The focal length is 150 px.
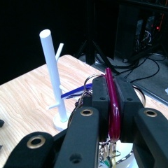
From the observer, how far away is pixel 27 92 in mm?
551

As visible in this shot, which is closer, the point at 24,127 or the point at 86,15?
the point at 24,127

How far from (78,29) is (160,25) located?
981mm

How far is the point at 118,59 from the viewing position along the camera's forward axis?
1.807 meters

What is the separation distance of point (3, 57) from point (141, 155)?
1.223 metres

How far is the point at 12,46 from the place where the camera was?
1135 mm

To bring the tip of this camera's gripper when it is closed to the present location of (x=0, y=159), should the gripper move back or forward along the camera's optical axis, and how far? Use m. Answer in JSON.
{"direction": "forward", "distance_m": 0.266}

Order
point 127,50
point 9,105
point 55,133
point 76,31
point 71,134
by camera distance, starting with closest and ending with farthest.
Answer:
point 71,134 < point 55,133 < point 9,105 < point 76,31 < point 127,50

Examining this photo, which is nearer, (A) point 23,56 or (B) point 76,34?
(A) point 23,56

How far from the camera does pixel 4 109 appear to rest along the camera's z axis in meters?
0.499

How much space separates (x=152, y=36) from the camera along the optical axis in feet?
5.817

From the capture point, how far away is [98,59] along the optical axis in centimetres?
174.4

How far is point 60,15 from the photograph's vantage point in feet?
4.365

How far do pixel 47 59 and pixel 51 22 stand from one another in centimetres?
111.4

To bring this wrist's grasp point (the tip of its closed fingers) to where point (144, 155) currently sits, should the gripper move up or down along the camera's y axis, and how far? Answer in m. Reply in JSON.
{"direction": "down", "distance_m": 0.025}

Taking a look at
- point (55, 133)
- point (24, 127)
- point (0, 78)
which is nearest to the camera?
point (55, 133)

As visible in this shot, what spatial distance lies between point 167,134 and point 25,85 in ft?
1.897

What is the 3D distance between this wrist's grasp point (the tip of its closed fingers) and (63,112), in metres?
0.307

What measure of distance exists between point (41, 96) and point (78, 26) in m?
1.182

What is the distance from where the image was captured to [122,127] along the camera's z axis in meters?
0.080

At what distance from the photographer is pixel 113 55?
67.15 inches

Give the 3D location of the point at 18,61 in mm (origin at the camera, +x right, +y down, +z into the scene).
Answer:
(-500, -170, 1214)

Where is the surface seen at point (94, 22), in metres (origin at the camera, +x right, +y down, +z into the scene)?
(0.106, -0.591, 1.445)

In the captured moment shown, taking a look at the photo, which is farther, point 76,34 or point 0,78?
point 76,34

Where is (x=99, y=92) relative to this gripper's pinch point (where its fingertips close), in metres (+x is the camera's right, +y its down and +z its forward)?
(-0.010, -0.001, -0.023)

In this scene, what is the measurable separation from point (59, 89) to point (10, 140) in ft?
0.654

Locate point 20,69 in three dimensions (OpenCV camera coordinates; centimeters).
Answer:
(-50.0, -11.4, 125.5)
